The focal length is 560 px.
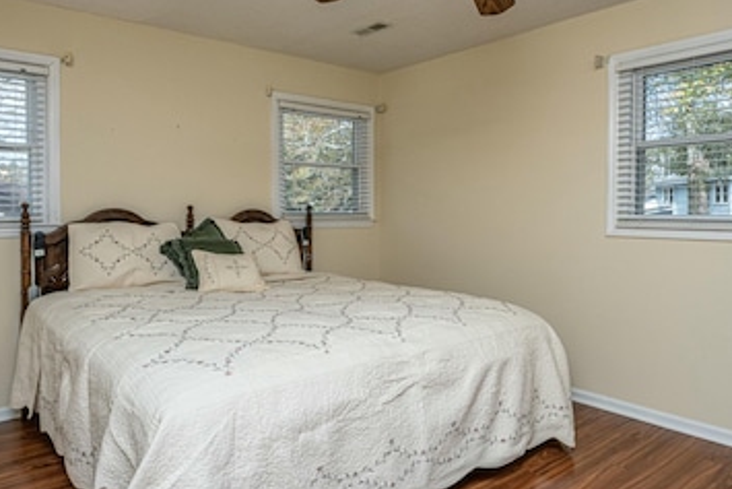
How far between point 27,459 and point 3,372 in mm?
697

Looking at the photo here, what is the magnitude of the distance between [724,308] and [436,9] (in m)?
2.23

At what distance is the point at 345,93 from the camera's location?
15.0ft

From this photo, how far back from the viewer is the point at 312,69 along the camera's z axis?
172 inches

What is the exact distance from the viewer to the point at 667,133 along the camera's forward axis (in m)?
3.13

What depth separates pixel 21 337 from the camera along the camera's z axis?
297cm

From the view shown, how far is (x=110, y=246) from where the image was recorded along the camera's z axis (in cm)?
318

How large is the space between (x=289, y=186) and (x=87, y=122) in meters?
1.53

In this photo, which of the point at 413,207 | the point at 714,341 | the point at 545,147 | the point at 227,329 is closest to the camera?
the point at 227,329

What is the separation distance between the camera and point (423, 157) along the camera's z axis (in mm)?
4449

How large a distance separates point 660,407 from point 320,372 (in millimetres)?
2225

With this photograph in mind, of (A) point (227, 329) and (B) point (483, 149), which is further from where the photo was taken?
(B) point (483, 149)

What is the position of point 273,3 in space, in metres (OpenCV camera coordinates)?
(-0.54, -1.39, 3.14)

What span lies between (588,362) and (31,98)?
364cm

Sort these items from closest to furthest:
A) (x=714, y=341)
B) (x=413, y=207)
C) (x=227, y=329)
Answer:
(x=227, y=329), (x=714, y=341), (x=413, y=207)

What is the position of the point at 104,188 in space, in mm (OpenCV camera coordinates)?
(-1620, -350, 3396)

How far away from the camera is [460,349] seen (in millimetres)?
2325

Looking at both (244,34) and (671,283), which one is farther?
(244,34)

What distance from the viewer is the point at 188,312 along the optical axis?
2570 mm

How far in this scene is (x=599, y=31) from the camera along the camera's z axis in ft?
10.8

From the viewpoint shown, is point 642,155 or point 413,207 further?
point 413,207

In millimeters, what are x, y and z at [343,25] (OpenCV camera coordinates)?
(-150, -1411, 3542)

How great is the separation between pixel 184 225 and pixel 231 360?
210 cm
